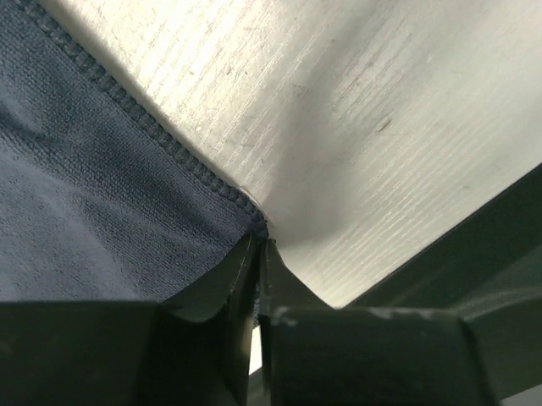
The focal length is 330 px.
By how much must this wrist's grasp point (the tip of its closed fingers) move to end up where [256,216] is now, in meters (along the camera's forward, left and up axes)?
(-0.009, 0.001, 0.013)

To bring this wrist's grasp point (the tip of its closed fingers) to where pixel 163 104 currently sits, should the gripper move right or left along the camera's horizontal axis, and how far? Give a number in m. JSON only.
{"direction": "left", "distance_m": 0.034}

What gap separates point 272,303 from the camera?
7.7 cm

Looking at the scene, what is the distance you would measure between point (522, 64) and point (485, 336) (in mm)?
140

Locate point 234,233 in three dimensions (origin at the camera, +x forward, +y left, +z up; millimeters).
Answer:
(145, 15, -11)

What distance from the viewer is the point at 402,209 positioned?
0.453ft

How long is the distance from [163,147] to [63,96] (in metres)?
0.037

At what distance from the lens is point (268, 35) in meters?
0.106

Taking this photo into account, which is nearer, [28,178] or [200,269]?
[28,178]

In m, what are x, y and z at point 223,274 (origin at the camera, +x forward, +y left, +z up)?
(0.098, 0.014, -0.020)

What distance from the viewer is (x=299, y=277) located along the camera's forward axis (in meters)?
0.163

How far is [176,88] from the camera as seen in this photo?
11.7cm

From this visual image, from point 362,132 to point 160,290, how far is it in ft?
0.388

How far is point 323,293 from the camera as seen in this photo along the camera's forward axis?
0.167 metres

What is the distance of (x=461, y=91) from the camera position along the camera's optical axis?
112 millimetres

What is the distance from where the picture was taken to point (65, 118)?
11.8 centimetres

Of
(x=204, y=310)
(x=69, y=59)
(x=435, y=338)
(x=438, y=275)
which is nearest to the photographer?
(x=435, y=338)

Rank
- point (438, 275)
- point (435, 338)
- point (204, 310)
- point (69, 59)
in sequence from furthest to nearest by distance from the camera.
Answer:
1. point (438, 275)
2. point (69, 59)
3. point (204, 310)
4. point (435, 338)

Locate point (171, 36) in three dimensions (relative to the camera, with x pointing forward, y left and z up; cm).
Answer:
(10.8, 3.2, 5.6)

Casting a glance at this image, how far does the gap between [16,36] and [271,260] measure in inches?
4.27

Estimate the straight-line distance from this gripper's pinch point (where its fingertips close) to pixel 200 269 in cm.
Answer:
3.1

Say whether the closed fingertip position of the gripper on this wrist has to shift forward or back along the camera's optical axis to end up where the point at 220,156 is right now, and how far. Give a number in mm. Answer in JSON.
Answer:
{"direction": "back", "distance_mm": 19}

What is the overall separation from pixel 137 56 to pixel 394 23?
8.4 cm

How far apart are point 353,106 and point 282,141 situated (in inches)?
1.12

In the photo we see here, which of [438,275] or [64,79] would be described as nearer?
[64,79]

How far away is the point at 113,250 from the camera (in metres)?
0.148

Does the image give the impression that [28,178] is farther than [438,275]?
No
